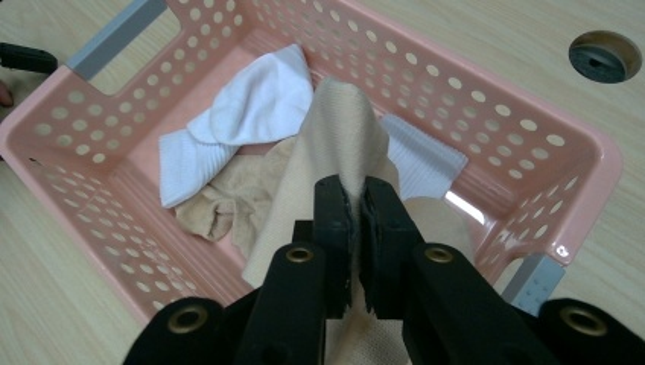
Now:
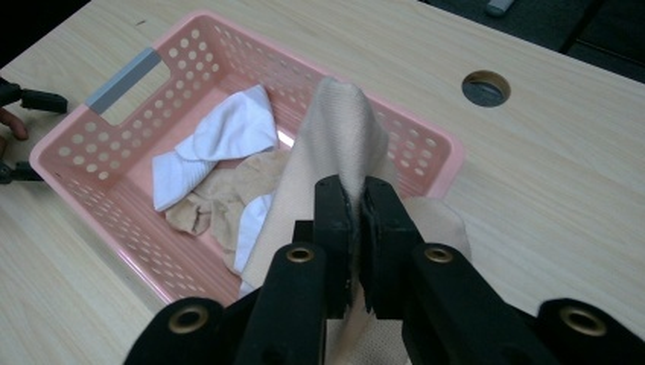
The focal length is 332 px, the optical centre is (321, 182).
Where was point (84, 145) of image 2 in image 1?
[69, 120]
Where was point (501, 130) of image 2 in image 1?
[626, 116]
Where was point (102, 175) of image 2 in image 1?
[97, 158]
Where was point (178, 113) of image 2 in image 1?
[192, 79]
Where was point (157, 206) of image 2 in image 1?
[165, 201]
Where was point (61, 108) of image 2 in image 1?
[50, 69]
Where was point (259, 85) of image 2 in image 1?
[295, 45]
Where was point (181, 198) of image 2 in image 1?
[195, 193]
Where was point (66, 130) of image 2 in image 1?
[42, 101]
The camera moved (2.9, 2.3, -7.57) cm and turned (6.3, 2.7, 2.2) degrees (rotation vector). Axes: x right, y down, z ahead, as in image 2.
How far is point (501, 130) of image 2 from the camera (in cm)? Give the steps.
Same point in image 1: (626, 116)
Lens distortion: small
Corrected for the turn = (626, 116) rotated by (-6.3, -2.7, -2.2) degrees = (592, 144)
Disparity in x = 592 - 501 = 91 px
Pixels from centre = 592 - 321 = 271 px
Depth = (focal length * move right - pixels from centre * move ahead) / disparity = (332 * 2.9 - 271 * (-7.57)) / 91 = (962.8 - (-2051.47)) / 91 = 3014.27 / 91 = 33.1 cm
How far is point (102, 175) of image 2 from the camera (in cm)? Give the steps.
Same point in image 1: (97, 158)
Lens distortion: small
Corrected for the turn = (97, 158) rotated by (-6.3, -2.7, -2.2) degrees = (74, 204)
Disparity in y = 204 - 175 = 29 px
Pixels from centre = 204 - 182 = 22 px
Depth = (focal length * move down - pixels from centre * move ahead) / disparity = (332 * 2.3 - 22 * (-7.57)) / 29 = (763.6 - (-166.54)) / 29 = 930.14 / 29 = 32.1 cm
